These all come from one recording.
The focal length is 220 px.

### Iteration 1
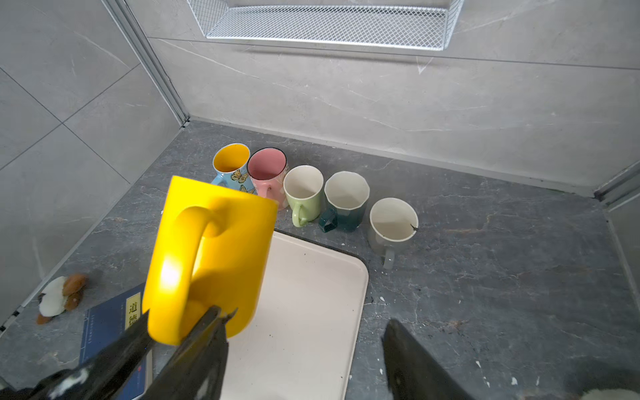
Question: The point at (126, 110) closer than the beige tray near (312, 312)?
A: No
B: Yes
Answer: A


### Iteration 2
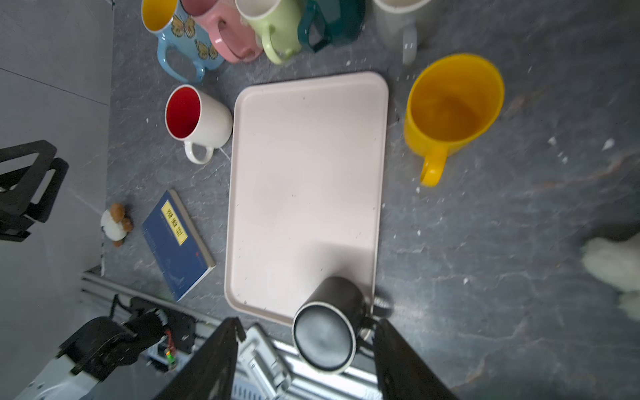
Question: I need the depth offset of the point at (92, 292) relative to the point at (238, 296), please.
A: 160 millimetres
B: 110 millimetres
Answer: A

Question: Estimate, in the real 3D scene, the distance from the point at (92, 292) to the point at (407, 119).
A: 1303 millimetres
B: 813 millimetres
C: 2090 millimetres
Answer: B

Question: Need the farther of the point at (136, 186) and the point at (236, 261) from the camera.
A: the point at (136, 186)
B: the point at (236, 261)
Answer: A

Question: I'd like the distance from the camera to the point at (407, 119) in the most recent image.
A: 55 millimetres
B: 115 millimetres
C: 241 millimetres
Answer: C

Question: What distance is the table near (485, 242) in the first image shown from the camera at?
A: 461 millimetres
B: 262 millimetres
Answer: A

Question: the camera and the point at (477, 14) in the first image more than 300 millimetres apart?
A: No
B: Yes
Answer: B

